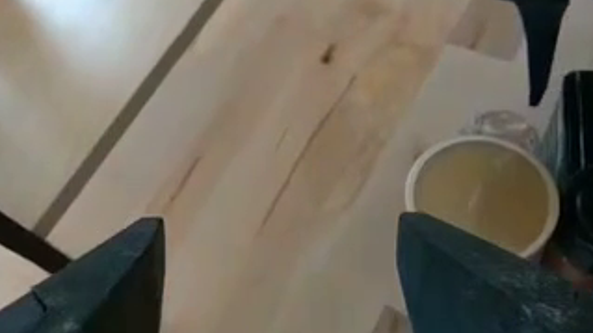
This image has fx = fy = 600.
distance from the tan-lidded jar at (482, 192) to point (39, 311): 0.221 m
camera depth of the tan-lidded jar at (482, 192): 0.261 m
point (413, 235) camera distance: 0.102 m
3D distance between point (447, 160) and point (144, 134): 0.247 m
point (0, 23) camera distance: 0.308 m
sensor-to-point (309, 311) distance: 0.362 m
